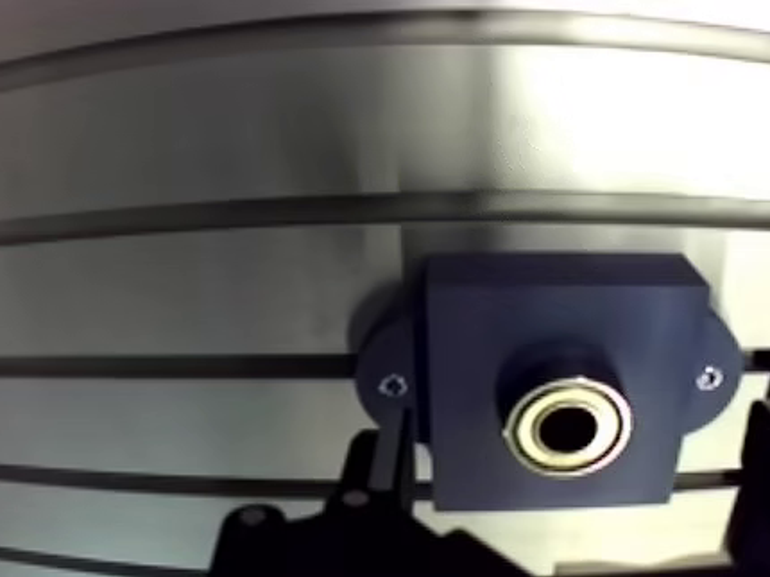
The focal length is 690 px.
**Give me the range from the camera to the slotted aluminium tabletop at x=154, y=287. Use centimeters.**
19.6 cm.

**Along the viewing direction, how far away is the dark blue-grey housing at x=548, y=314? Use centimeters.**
17.5 cm.

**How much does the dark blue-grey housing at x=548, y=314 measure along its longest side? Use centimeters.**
11.7 cm.

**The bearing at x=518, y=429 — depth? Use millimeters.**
183 mm.

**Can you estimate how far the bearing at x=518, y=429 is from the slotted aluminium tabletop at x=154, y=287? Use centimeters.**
11.7 cm.

